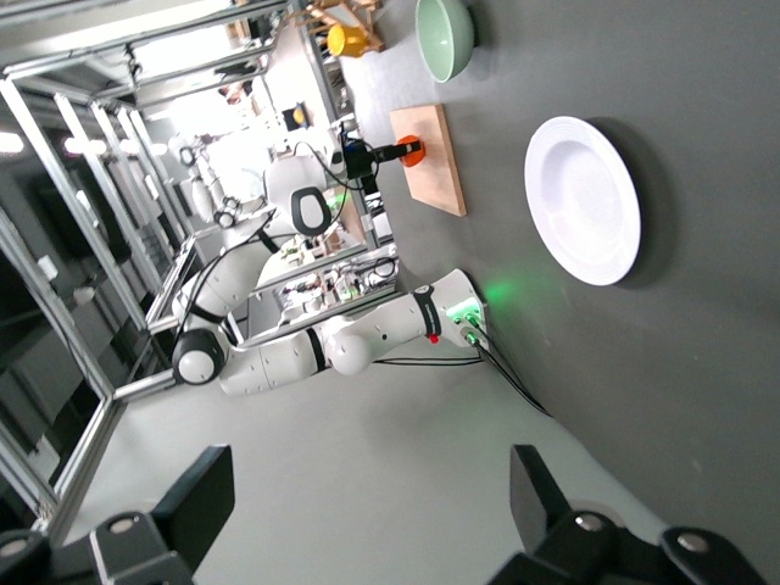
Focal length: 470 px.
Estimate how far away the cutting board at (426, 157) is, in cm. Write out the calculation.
True size: about 23.7 cm
Edge pixels: (415, 107), (438, 208)
Size in the image = sqrt((438 - 415)^2 + (208 - 107)^2) = 104 px
Distance from the camera = focal length * true size / size in the image = 470 * 23.7 / 104 = 107.1 cm
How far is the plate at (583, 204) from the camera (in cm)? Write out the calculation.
True size: about 21.3 cm
Edge pixels: (555, 119), (610, 283)
Size in the image = sqrt((610 - 555)^2 + (283 - 119)^2) = 173 px
Distance from the camera = focal length * true size / size in the image = 470 * 21.3 / 173 = 57.9 cm
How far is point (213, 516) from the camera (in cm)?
13.6
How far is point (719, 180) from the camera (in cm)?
43.3
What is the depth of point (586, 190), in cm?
60.6
